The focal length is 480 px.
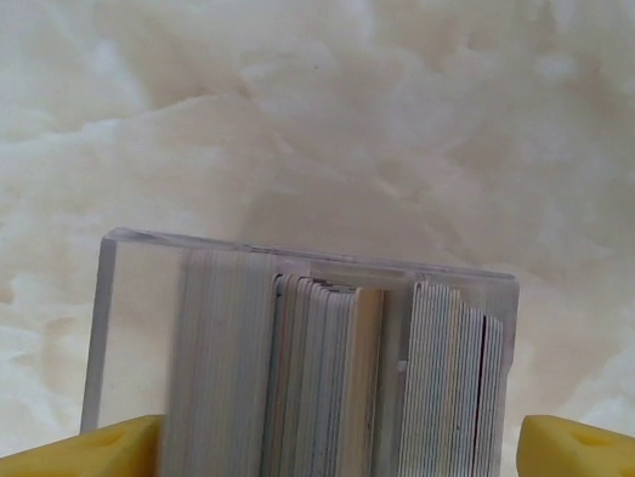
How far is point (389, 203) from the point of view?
0.169 metres

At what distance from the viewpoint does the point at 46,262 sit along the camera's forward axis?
151 mm

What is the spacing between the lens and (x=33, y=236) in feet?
0.495

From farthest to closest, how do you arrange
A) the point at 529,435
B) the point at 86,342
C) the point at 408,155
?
the point at 408,155 > the point at 86,342 > the point at 529,435

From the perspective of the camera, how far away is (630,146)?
187 millimetres

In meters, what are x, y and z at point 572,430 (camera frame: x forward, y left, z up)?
(0.078, -0.044, -0.033)

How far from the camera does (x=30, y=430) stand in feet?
0.480

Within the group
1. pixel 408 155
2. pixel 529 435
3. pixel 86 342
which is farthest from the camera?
pixel 408 155

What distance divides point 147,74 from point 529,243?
14.7cm

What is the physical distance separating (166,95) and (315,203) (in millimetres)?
60

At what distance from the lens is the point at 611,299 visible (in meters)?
0.180

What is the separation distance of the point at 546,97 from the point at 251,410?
16.5 cm

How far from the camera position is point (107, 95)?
0.158 meters

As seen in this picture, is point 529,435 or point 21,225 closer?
point 529,435

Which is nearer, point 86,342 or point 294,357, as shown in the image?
point 294,357

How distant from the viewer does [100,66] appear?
0.519 ft

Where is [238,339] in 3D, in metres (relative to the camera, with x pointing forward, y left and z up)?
(0.086, 0.014, -0.018)

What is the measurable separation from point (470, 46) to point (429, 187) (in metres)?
0.057

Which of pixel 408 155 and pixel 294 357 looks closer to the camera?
pixel 294 357

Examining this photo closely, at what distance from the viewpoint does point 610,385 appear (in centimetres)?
17.7

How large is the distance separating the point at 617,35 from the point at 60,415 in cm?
24.8

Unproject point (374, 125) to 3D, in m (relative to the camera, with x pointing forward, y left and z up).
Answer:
(0.171, -0.020, 0.040)

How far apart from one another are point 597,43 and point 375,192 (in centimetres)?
11.4
